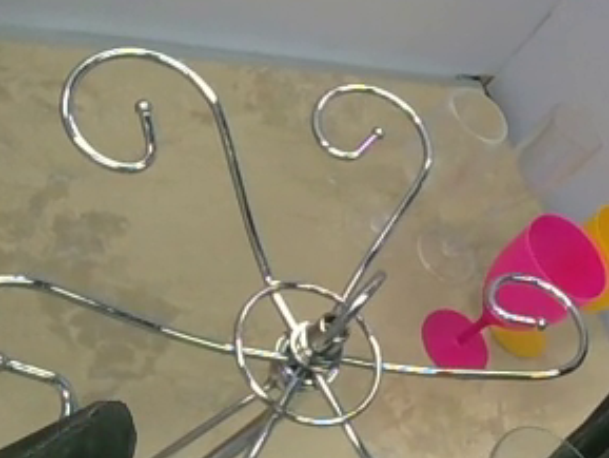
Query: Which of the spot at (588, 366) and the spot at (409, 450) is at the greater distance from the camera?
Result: The spot at (588, 366)
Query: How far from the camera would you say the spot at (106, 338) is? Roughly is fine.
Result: 62cm
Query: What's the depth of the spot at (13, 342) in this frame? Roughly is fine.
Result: 59cm
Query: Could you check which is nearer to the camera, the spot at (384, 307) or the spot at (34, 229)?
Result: The spot at (34, 229)
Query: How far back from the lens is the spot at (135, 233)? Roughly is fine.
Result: 69cm
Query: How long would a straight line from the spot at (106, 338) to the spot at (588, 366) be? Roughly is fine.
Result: 50cm
